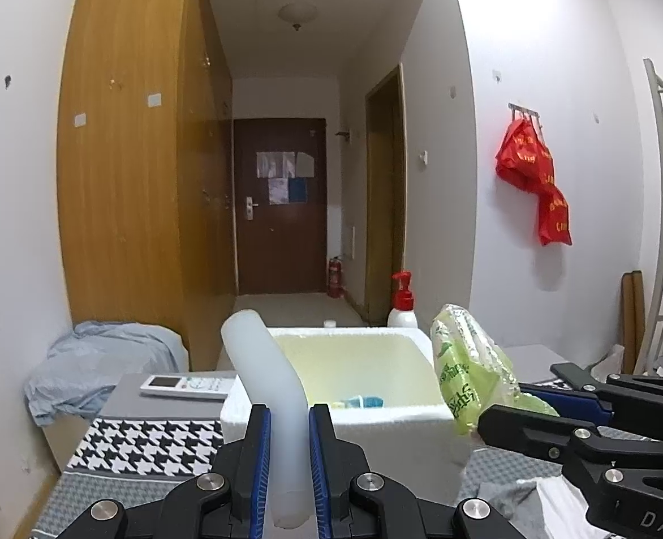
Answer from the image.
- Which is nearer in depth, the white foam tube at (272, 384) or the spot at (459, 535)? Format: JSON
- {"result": "spot at (459, 535)"}
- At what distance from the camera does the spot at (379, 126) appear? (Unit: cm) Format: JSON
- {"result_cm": 276.3}
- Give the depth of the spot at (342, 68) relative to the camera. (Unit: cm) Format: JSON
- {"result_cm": 334.7}
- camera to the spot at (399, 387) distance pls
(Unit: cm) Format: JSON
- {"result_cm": 34.2}
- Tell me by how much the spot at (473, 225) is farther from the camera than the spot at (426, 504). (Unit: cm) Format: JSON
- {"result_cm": 141.5}
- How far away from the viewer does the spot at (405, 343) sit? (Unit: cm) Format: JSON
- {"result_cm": 34.4}
